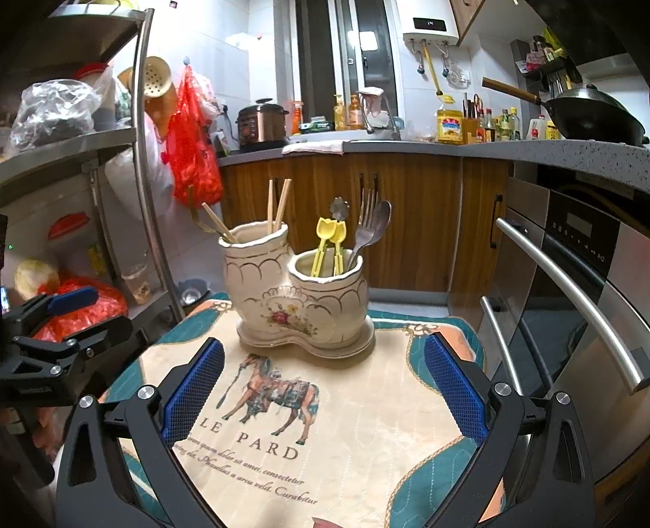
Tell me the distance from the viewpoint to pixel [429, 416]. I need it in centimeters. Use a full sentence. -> Relative to the camera, pixel [429, 416] sits at a depth of 20.3 cm.
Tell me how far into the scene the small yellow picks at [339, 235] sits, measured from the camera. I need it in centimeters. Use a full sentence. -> The range from the camera to the small yellow picks at [339, 235] is 29.4 cm.
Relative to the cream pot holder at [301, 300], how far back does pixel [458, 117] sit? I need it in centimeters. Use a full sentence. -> Pixel [458, 117] is more remote from the camera than the cream pot holder at [301, 300] by 80.2 cm.
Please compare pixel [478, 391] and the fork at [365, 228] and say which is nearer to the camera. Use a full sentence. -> Checking pixel [478, 391] against the fork at [365, 228], the one with less depth is pixel [478, 391].
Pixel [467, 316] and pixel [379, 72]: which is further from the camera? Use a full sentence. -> Comparing pixel [379, 72] and pixel [467, 316], the more distant object is pixel [379, 72].
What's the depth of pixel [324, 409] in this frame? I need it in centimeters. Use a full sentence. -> Along the camera's viewing axis, pixel [324, 409] is 23.0 cm out.
